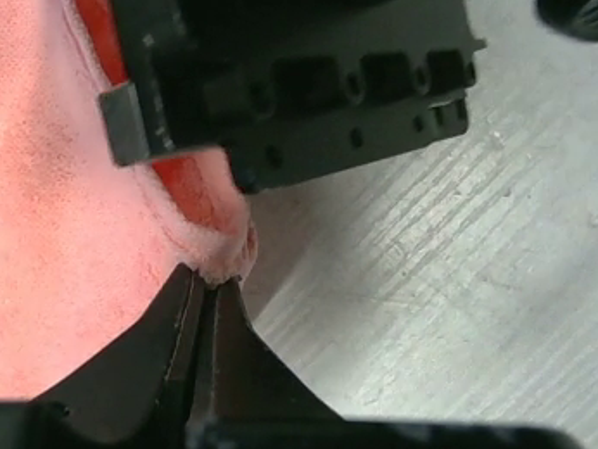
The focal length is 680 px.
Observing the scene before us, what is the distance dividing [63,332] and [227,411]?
13.5 centimetres

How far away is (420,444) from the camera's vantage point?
0.033 metres

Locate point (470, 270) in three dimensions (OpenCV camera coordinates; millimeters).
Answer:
(48, 13, 198)

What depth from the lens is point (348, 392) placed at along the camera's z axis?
0.210m

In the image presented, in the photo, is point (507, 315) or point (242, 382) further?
point (507, 315)

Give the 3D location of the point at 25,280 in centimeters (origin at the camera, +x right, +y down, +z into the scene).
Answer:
(-8.0, 1.6, 19.1)

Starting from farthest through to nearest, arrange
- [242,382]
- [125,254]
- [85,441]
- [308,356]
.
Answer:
1. [308,356]
2. [125,254]
3. [242,382]
4. [85,441]

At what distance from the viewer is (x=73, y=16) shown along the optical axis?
0.165 metres

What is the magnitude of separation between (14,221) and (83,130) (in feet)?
0.118

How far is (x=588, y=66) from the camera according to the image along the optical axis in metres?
0.182

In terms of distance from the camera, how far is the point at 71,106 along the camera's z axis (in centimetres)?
17.1

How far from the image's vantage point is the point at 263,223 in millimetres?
197

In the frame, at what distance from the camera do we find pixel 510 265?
197mm

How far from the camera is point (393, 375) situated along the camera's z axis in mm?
208

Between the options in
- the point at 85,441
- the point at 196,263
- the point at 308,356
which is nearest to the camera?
the point at 85,441

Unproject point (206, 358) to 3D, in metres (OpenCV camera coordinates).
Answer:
(-0.013, 0.019, 0.094)

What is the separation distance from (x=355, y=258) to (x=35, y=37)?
0.106m

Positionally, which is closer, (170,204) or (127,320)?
(170,204)

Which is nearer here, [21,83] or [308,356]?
[21,83]

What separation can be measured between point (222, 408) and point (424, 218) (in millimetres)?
128

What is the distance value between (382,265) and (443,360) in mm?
34

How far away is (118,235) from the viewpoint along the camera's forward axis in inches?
7.13

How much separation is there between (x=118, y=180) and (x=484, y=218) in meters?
0.101
